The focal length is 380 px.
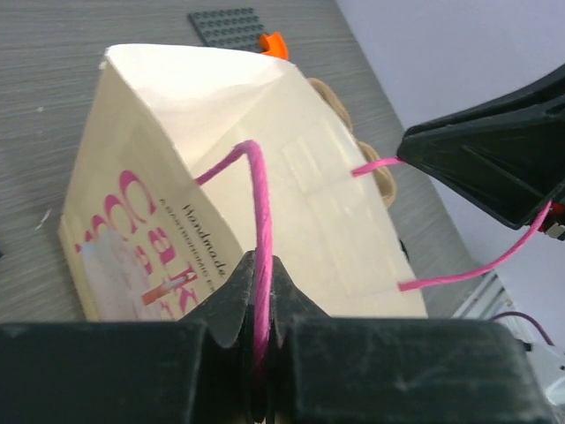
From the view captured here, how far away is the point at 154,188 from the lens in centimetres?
18.8

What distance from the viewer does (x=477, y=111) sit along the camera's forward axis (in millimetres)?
230

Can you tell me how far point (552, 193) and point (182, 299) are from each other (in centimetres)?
20.3

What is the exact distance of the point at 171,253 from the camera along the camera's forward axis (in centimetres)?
19.7

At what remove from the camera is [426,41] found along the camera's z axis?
0.746 metres

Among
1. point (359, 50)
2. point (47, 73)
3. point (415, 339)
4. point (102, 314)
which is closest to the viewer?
point (415, 339)

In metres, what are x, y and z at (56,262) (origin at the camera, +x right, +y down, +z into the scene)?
(-0.218, 0.049, 0.356)

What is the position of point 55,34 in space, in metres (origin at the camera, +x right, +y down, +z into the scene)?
(-0.266, -0.207, 0.432)

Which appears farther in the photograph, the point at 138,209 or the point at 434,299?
the point at 434,299

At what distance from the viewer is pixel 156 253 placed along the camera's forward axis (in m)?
0.208

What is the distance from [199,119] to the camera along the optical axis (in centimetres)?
22.3

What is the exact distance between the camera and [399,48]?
783mm

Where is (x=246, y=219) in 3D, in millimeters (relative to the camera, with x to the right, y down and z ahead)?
(-23, 5, 243)

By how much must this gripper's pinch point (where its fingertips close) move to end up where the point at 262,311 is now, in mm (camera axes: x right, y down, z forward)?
(4, 4, -60)

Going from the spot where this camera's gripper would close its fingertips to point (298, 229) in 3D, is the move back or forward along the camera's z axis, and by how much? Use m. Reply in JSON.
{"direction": "forward", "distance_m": 0.098}

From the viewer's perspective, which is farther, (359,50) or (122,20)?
(359,50)

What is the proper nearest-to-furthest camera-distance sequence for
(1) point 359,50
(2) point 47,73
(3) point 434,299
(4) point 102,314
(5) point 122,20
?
(4) point 102,314
(2) point 47,73
(5) point 122,20
(3) point 434,299
(1) point 359,50

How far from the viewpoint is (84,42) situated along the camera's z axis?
0.450 m

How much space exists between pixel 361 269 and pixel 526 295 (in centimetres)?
70.7

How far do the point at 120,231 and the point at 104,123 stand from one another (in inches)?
2.68

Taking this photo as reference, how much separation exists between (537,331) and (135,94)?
2.926 feet

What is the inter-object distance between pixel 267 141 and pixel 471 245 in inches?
26.74

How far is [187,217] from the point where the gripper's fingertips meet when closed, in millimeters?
49

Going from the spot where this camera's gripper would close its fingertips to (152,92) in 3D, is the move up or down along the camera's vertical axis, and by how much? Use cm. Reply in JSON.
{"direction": "up", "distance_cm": 7.9}

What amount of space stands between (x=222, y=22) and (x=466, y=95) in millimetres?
466

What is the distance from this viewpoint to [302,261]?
0.801 ft

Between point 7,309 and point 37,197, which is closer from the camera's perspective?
point 7,309
